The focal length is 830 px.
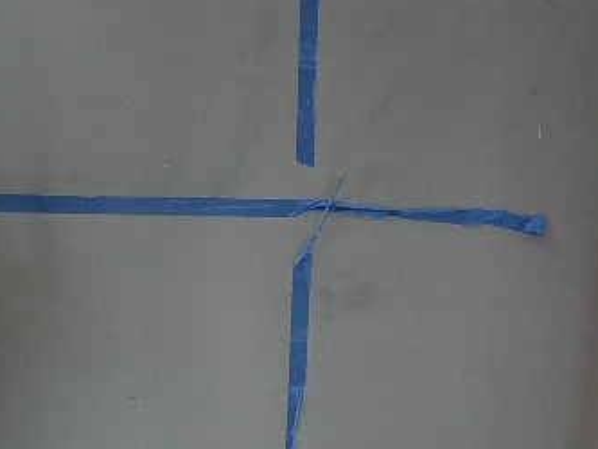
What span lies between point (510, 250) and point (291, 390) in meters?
0.14

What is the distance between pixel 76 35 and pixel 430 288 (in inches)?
9.35

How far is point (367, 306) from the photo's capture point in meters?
0.47

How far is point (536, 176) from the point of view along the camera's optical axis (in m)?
0.48

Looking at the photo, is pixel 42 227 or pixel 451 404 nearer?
pixel 42 227

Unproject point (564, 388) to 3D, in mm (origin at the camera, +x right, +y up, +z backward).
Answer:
(151, -94, -486)

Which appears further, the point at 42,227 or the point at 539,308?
the point at 539,308

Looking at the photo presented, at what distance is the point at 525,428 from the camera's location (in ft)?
1.59

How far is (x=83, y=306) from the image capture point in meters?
0.45

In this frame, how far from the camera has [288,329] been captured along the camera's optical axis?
1.529ft

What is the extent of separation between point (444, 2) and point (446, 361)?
0.20 metres

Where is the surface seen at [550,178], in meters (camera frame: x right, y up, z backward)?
(0.138, 0.025, -0.478)

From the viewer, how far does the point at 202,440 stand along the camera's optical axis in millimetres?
464

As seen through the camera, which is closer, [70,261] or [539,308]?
[70,261]

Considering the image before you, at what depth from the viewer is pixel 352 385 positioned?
18.58 inches

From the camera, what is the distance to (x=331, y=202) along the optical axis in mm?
465

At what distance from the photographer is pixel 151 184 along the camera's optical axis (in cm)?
45.3

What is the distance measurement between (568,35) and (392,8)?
9.7 centimetres

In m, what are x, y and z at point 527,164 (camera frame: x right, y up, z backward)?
(0.125, 0.032, -0.476)

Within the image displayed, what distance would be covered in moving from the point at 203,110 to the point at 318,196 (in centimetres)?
7.8

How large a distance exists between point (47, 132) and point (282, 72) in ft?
0.43
